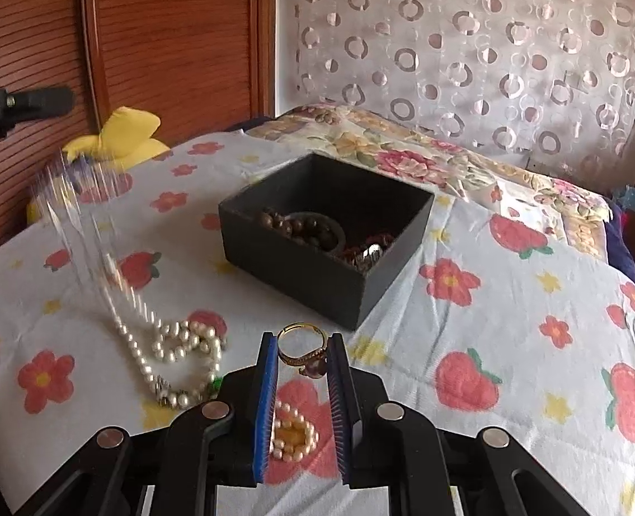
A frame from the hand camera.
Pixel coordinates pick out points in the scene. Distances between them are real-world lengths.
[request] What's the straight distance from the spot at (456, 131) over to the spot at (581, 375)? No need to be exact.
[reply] 1.98m
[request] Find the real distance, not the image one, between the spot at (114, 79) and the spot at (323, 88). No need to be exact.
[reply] 1.62m
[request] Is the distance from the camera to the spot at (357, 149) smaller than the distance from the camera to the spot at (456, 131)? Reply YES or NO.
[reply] YES
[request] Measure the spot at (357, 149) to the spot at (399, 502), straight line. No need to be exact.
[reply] 1.18m
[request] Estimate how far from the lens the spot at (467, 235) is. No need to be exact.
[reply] 0.34m
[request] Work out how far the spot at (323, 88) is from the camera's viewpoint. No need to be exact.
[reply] 2.10m
